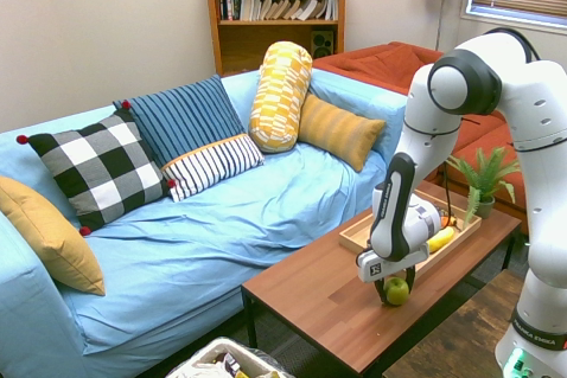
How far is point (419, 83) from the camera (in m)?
0.883
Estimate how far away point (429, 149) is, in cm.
91.9
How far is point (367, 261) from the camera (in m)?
1.177
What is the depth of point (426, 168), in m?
0.933
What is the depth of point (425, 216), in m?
1.055
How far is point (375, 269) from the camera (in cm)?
119.9
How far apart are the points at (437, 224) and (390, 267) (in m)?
0.199
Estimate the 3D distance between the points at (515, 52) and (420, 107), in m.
0.187
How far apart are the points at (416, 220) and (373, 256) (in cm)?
18.9
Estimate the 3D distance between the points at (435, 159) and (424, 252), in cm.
36.8
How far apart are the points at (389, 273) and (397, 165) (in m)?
0.368
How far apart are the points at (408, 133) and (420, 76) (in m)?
0.110
